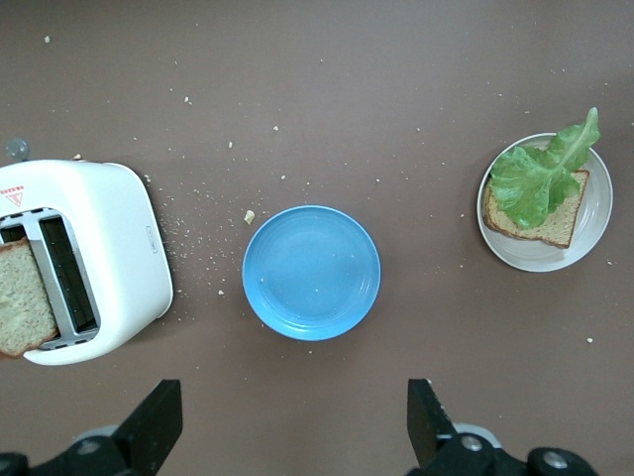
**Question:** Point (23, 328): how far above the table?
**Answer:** 19.4 cm

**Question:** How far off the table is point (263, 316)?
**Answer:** 2.1 cm

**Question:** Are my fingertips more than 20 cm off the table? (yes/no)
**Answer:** yes

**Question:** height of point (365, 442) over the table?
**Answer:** 0.0 cm

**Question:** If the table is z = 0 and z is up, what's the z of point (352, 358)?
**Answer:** 0.0 cm

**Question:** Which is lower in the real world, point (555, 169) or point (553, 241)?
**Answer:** point (553, 241)

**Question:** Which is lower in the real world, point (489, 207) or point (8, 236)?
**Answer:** point (489, 207)

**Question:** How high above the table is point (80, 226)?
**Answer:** 16.3 cm

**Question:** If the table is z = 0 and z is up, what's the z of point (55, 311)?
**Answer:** 15.7 cm

